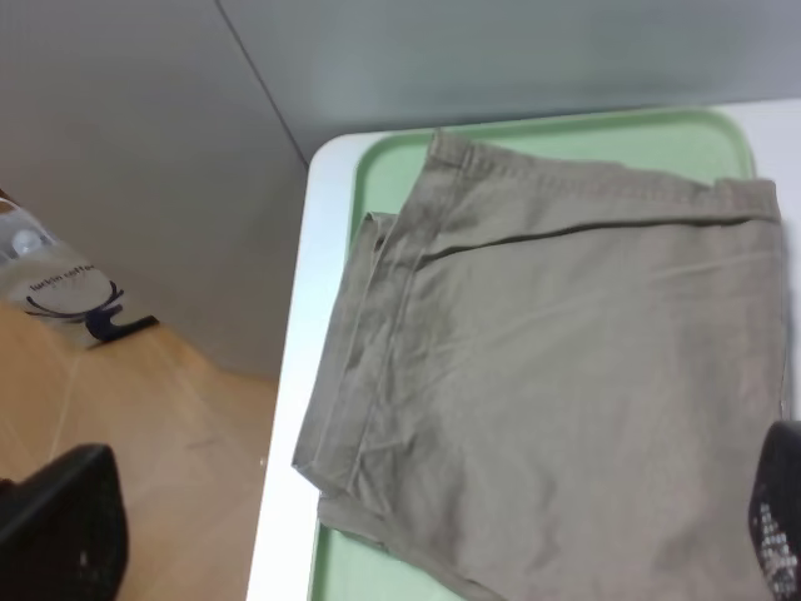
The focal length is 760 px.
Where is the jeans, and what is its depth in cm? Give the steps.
Location: (551, 377)
Edge pixels: (322, 357), (784, 390)
Size in pixels = √((784 − 322)² + (390 − 357)²) = 463 px
Actual size ≈ 24.1 cm
Distance = focal length × actual size / size in pixels = 760 × 24.1 / 463 = 39.6 cm
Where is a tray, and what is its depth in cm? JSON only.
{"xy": [601, 140], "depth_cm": 52.1}
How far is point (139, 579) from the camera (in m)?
1.19
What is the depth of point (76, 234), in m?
0.81
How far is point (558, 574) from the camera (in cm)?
35.8
